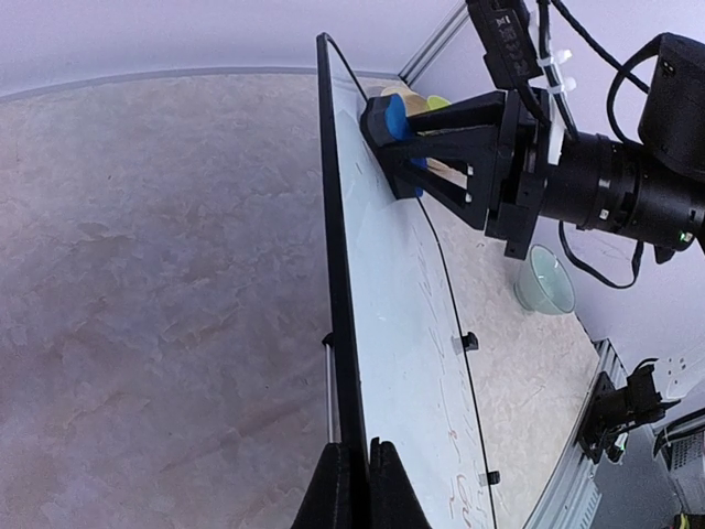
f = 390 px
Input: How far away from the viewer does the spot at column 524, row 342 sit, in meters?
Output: Somewhere near 0.530 meters.
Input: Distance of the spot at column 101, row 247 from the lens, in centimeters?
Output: Looks like 28.3 centimeters.
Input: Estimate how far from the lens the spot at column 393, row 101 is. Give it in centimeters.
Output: 22.6 centimeters or so.
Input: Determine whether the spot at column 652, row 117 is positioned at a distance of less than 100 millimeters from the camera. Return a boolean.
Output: false
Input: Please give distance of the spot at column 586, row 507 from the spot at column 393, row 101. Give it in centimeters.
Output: approx 59.3 centimeters
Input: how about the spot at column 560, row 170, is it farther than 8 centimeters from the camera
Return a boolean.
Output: true
